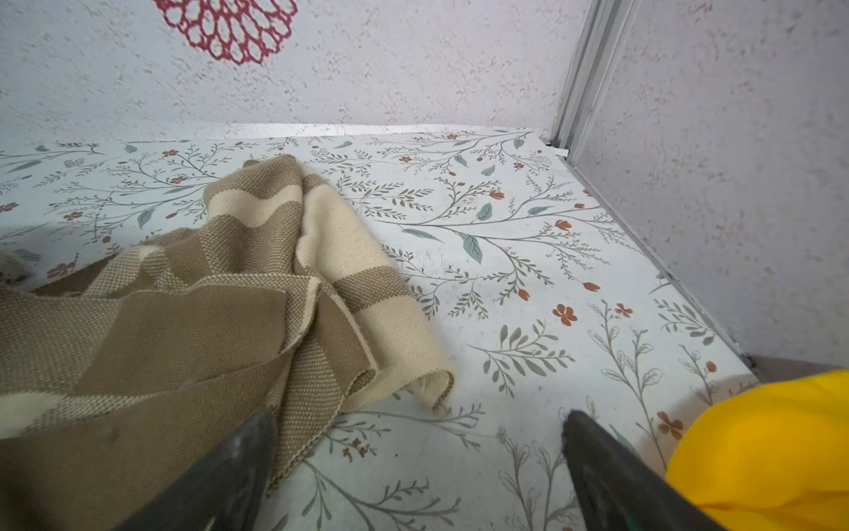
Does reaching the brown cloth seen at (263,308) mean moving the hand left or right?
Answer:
left
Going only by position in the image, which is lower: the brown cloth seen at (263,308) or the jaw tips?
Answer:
the jaw tips
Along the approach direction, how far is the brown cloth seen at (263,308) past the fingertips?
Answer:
approximately 84 mm
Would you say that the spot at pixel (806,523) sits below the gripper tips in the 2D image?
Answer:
yes
